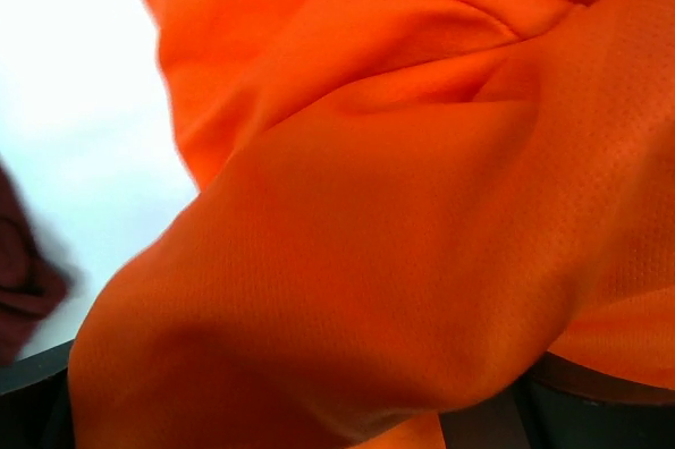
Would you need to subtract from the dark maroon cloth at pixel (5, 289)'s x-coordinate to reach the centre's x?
No.
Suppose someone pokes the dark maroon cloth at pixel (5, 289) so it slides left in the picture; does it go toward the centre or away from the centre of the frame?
Away from the centre.
